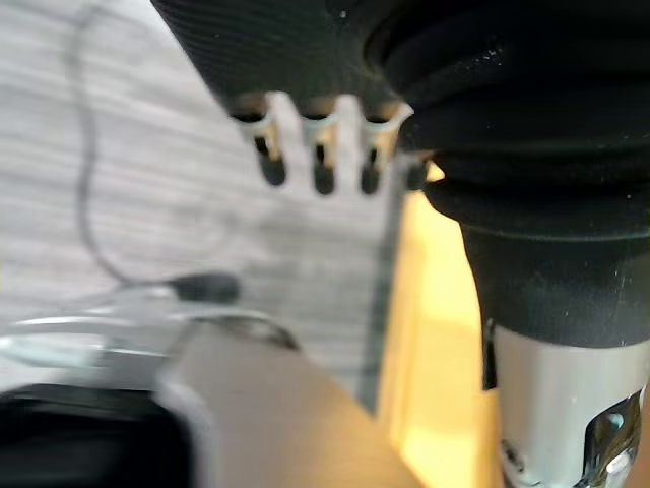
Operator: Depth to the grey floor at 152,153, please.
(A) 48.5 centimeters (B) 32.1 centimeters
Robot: (A) 48.5 centimeters
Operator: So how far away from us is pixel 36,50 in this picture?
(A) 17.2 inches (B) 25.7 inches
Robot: (A) 17.2 inches
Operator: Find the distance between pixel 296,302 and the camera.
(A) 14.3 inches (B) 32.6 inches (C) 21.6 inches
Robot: (C) 21.6 inches
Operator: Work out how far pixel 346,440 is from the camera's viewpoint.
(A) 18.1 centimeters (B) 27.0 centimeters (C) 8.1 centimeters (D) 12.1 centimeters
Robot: (D) 12.1 centimeters
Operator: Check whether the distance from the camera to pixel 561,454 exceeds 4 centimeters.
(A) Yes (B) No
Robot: (A) Yes
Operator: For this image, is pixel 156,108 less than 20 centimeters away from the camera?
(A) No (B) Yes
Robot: (A) No
